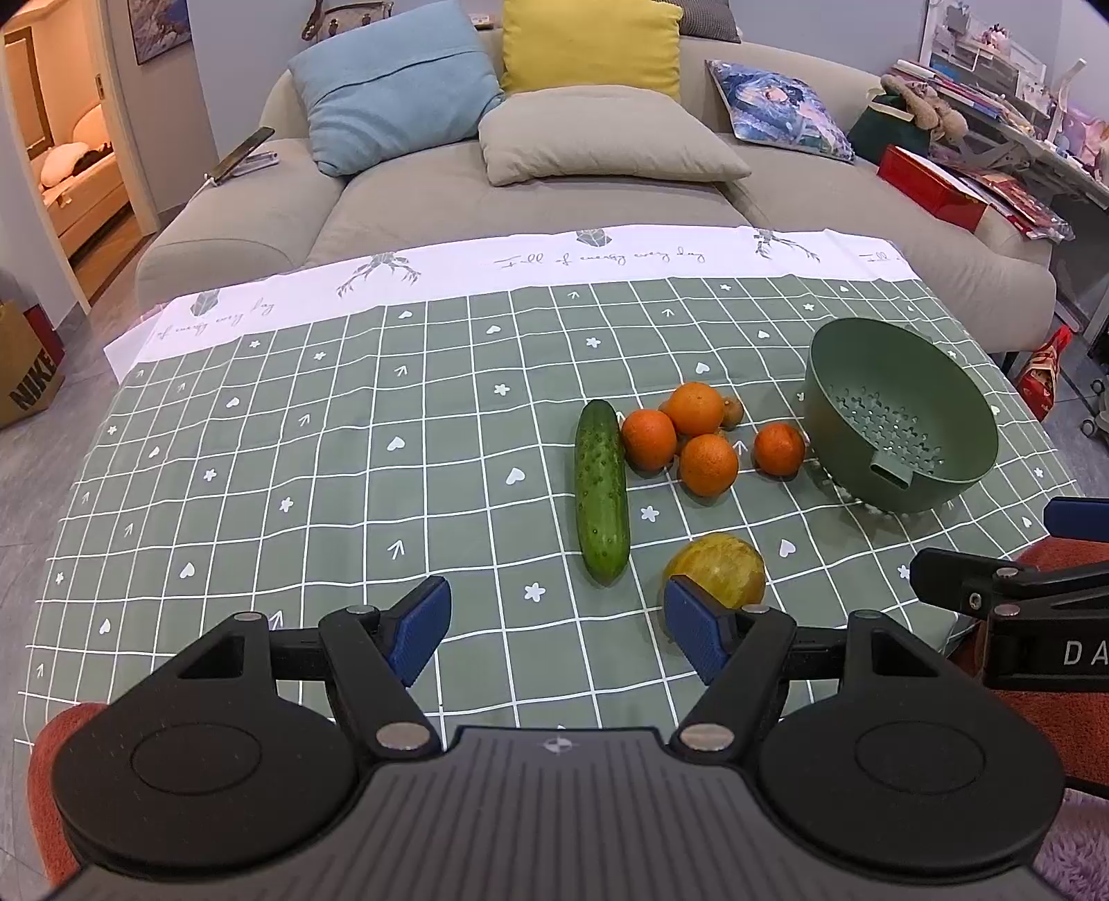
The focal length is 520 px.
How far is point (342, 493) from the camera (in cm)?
38.6
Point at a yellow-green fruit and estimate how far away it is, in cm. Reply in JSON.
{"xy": [718, 561], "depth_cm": 28.5}
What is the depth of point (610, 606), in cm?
32.8
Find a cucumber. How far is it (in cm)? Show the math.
Location: (598, 452)
Opposite edges: (576, 493), (625, 490)
Apparent size = sqrt((625 - 576)**2 + (493 - 490)**2) = 49 px
Actual size ~ 3.4 cm
Distance = focal length * actual size / apparent size = 520 * 3.4 / 49 = 36.1 cm
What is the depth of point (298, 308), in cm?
56.9
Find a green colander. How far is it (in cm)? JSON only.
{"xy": [899, 423], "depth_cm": 43.5}
